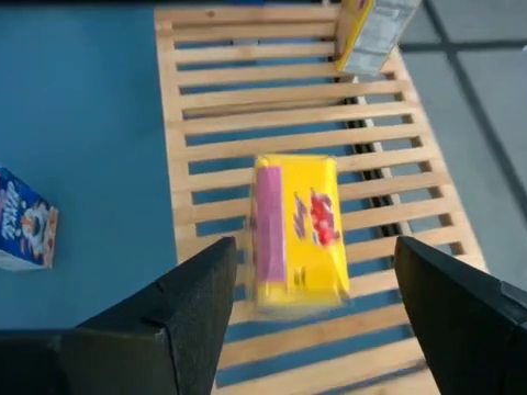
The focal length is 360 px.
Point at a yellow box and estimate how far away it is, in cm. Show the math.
Location: (301, 278)
Endpoints: (251, 237), (341, 234)
Size in pixels = sqrt((341 - 251)**2 + (237 - 234)**2) = 90 px
Real size ~ 4.3 cm
Depth = focal length * real size / size in pixels = 360 * 4.3 / 90 = 17.2 cm
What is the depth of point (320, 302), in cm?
15.8
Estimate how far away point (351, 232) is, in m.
0.320
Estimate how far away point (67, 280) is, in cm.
40.6
